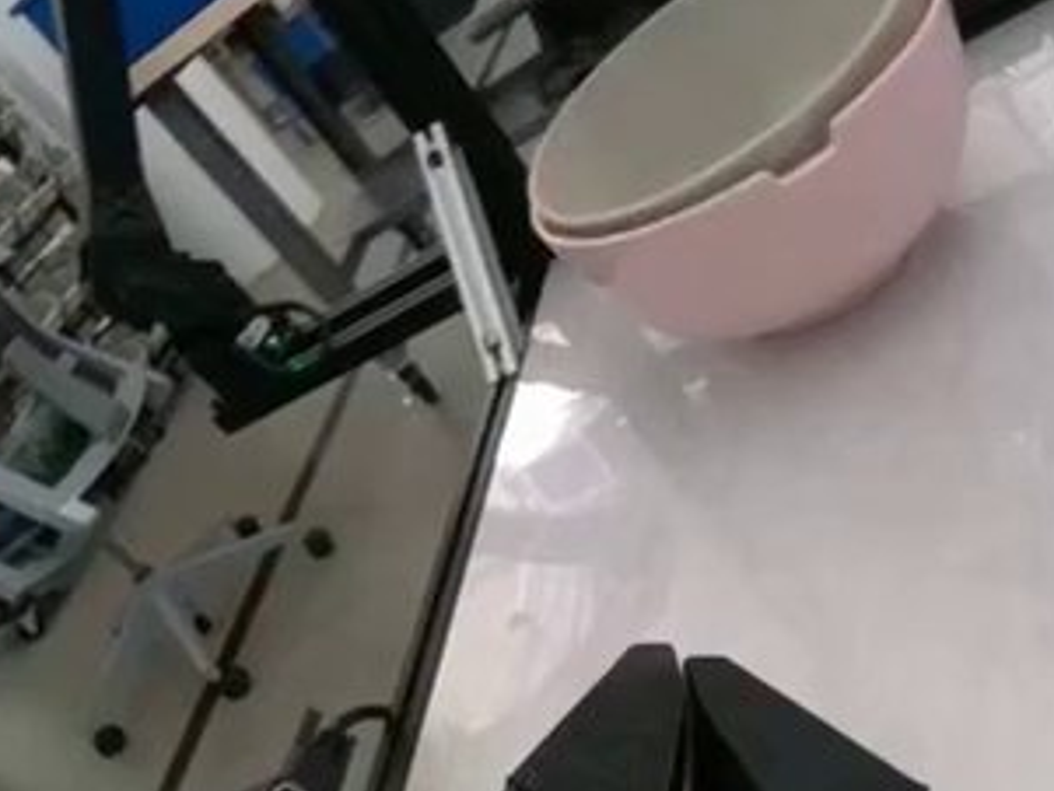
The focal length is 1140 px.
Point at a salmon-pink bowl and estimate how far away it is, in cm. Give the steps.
Location: (800, 201)
Edge pixels: (632, 307), (965, 75)
Size in pixels = sqrt((965 - 632)^2 + (307 - 75)^2) = 406 px
True size: about 15.6 cm
Depth = focal length * true size / size in pixels = 1140 * 15.6 / 406 = 43.8 cm
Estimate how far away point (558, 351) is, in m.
0.632
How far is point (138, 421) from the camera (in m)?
2.905
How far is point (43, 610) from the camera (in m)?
3.952
